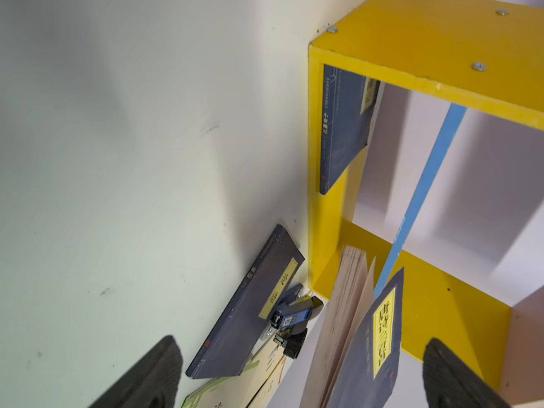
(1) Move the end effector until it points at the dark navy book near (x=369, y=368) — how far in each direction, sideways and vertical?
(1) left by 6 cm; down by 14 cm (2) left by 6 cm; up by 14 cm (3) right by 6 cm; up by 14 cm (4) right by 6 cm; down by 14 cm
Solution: (4)
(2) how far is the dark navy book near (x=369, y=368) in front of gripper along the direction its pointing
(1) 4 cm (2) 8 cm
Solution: (2)
